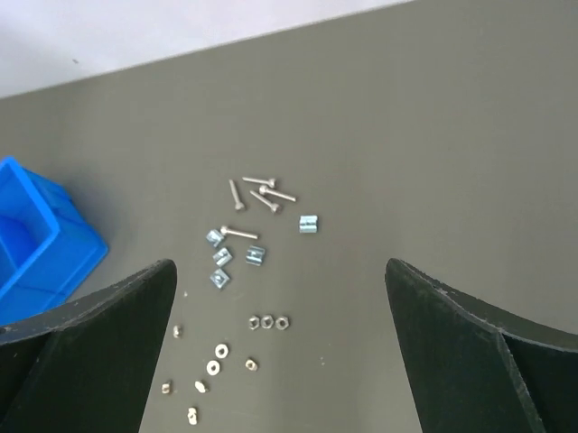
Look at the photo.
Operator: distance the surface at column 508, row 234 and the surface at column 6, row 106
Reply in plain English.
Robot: It's about 92.6 centimeters.
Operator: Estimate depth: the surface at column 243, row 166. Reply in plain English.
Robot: Somewhere near 46.5 centimeters.
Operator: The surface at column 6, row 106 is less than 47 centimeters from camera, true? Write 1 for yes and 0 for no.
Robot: 0
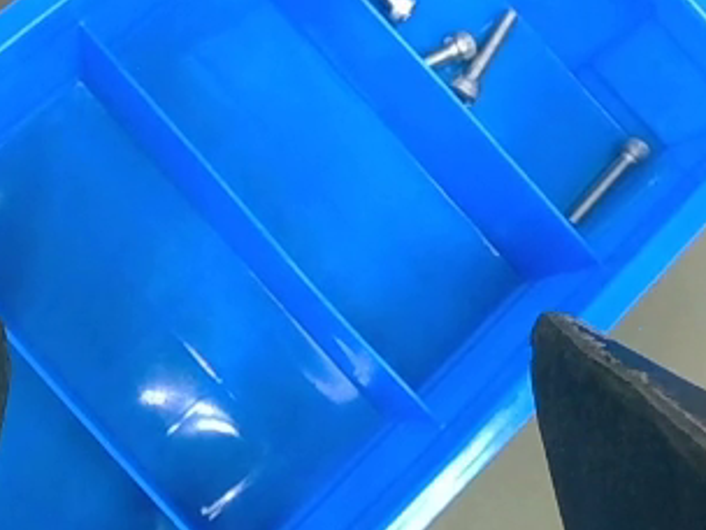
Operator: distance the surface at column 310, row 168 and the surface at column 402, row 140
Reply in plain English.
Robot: It's about 4.0 centimeters.
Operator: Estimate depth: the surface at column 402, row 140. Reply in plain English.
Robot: Somewhere near 37.2 centimeters.
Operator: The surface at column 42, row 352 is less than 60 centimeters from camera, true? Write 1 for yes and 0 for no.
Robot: 1
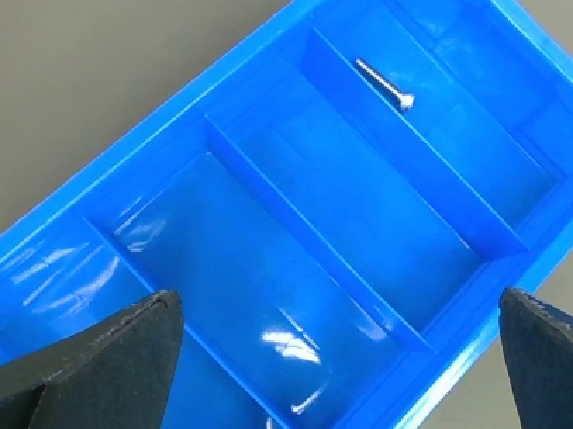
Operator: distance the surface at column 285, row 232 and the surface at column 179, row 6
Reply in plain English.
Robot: It's about 17.0 centimeters.
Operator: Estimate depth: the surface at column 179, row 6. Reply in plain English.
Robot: Somewhere near 38.1 centimeters.
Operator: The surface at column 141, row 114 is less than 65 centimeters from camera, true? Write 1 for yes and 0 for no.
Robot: 1
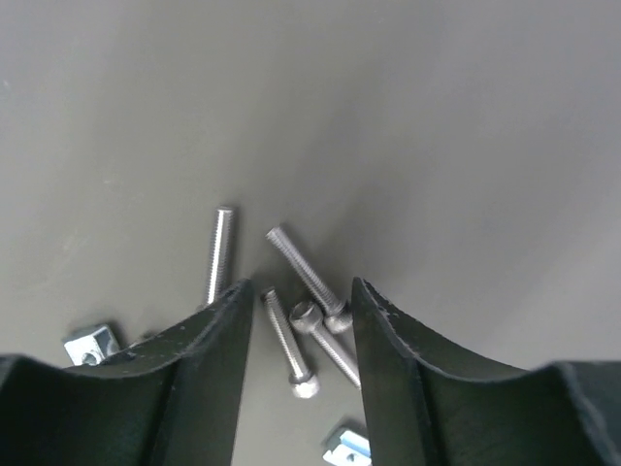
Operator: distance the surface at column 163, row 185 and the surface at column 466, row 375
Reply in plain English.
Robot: It's about 11.7 centimeters.
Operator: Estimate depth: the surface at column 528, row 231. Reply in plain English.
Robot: Somewhere near 15.7 centimeters.
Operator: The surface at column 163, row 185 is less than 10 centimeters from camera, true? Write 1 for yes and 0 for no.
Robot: 0
